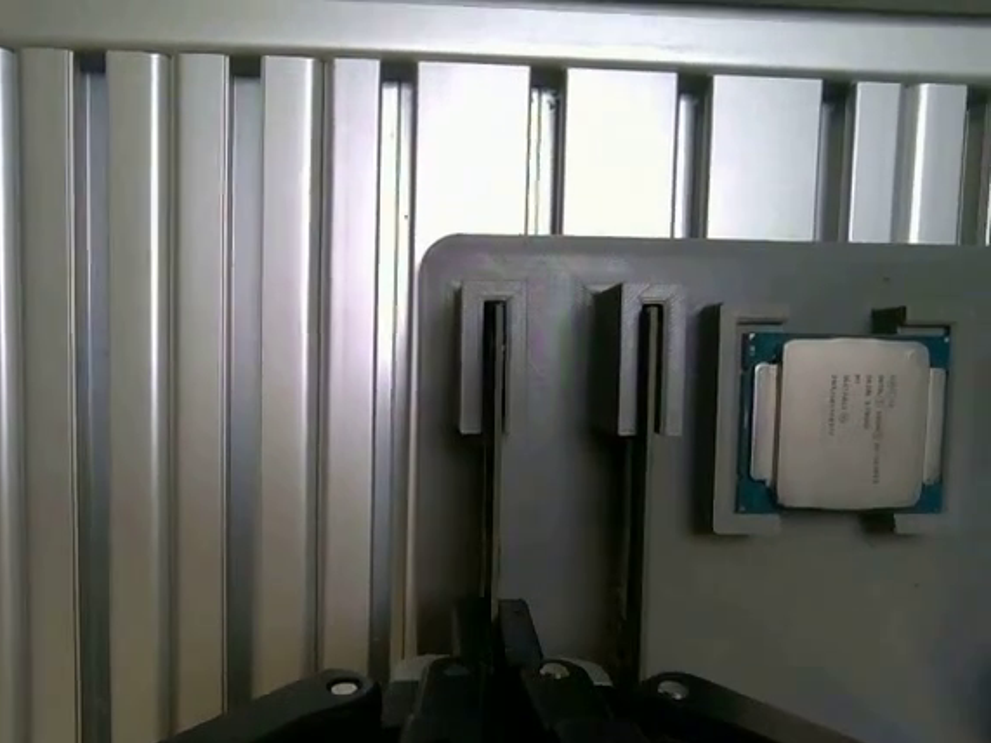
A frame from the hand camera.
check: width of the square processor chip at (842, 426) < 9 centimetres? yes
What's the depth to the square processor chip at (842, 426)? 6.5 inches
